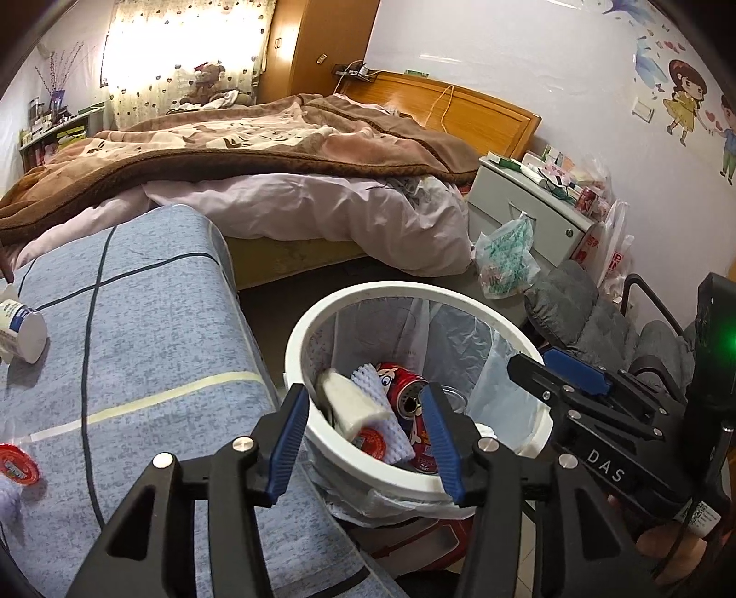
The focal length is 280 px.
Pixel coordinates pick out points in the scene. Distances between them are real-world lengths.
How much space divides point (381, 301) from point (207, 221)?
26.2cm

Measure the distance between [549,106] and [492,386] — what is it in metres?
1.254

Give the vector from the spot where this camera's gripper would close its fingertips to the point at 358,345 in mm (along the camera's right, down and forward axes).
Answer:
(-6, -2, 194)

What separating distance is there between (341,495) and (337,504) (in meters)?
0.028

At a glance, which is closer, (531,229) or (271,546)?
(271,546)

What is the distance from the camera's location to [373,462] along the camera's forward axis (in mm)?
149

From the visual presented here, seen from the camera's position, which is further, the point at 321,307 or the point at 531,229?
the point at 531,229

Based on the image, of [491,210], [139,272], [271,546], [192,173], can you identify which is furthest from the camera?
[491,210]

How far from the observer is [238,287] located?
1.934ft

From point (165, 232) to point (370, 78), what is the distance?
1.816 metres

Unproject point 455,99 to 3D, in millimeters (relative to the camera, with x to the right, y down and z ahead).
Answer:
(444, -1052, 1021)

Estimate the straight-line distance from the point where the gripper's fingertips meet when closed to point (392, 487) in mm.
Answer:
65

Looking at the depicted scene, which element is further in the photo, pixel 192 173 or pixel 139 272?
pixel 192 173

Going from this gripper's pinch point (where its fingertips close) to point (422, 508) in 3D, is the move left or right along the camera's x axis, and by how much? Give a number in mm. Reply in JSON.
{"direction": "right", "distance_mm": 34}

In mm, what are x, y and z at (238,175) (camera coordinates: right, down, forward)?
(-247, -279, 473)

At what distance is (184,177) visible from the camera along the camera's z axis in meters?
0.418

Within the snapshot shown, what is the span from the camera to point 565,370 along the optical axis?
6.40 inches

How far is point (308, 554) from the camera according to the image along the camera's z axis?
0.367ft

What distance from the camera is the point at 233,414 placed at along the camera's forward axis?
0.520 feet

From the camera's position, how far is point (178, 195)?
414 millimetres

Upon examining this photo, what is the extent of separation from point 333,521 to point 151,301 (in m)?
0.227

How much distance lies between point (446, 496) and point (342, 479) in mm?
68

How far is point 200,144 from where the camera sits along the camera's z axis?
717mm

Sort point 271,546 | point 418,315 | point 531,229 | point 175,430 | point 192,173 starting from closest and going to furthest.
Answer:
point 271,546 < point 175,430 < point 418,315 < point 192,173 < point 531,229

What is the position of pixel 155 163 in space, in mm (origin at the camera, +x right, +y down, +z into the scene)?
(-392, -289, 366)

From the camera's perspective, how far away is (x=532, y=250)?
2.310 feet

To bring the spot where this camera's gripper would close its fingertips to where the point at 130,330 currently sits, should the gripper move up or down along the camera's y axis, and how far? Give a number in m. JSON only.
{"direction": "up", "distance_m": 0.024}
